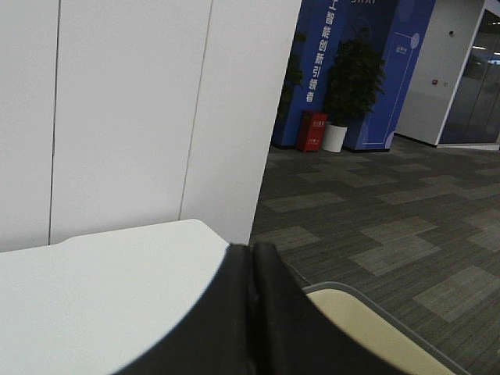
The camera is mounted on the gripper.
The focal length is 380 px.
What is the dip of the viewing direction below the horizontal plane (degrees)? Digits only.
20
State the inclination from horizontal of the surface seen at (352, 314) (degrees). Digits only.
76
